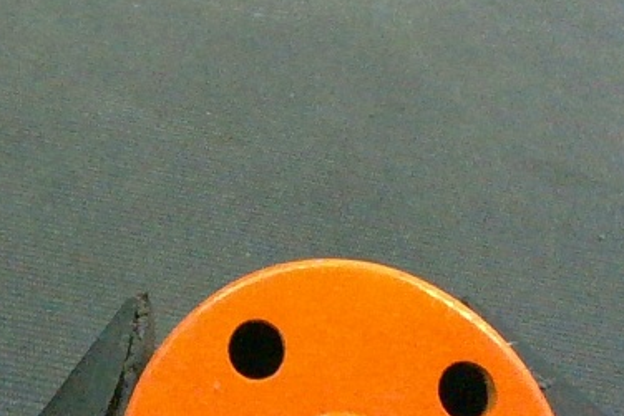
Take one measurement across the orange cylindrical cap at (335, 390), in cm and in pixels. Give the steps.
Real size ≈ 4.2 cm
Opposite edges: (133, 390), (540, 390)
Size in pixels = 540 − 133 = 407 px
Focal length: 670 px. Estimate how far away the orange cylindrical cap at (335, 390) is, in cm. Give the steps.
Distance = focal length × real size ÷ size in pixels = 670 × 4.2 ÷ 407 = 6.9 cm
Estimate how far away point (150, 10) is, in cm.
36.9
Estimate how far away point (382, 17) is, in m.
0.404
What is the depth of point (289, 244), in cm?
28.9
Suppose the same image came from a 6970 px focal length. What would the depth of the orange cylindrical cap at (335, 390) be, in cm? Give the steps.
Distance = focal length × real size ÷ size in pixels = 6970 × 4.2 ÷ 407 = 71.9 cm
